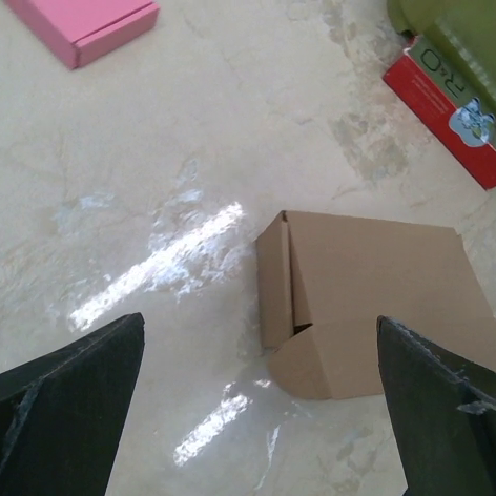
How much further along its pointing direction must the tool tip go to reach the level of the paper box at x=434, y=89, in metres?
0.338 metres.

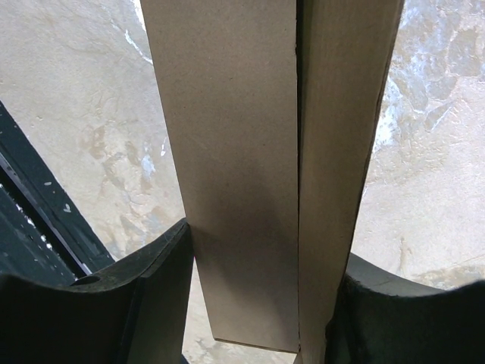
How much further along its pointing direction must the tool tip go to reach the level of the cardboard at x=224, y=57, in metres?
0.010 metres.

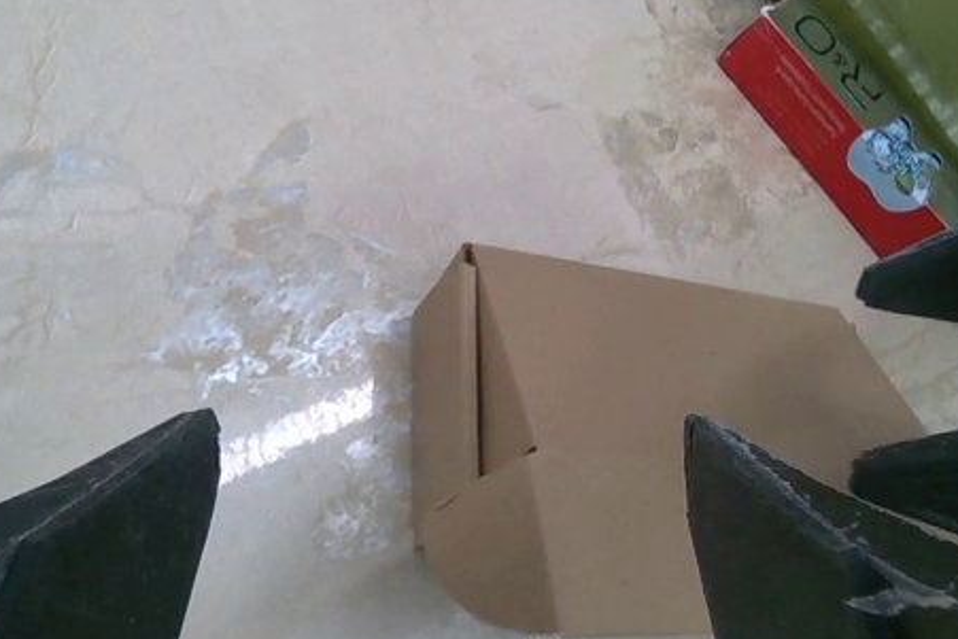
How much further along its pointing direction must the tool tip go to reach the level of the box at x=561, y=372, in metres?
0.075 metres.

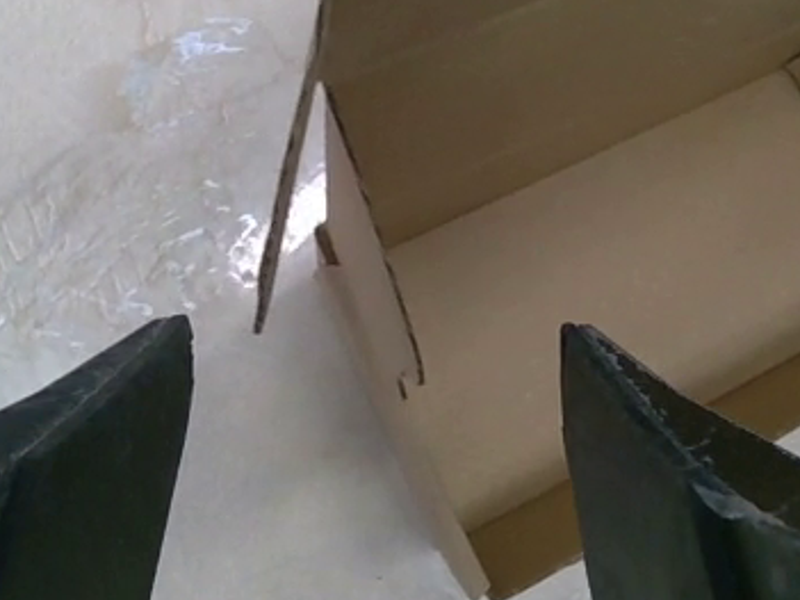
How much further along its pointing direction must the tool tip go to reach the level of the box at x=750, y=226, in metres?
0.107 metres.

